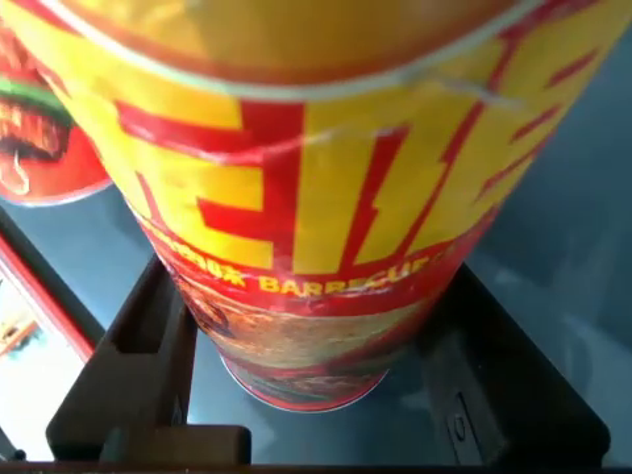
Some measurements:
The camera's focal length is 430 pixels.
> How much distance separates the camera from the spot at pixel [74, 223]? Roughly is fine.
8 inches
> Are the camera and the spot at pixel [256, 421] separated by more than 20 inches?
no
> How far back from the lens is the spot at pixel [618, 111]? Roughly is fine.
9 inches
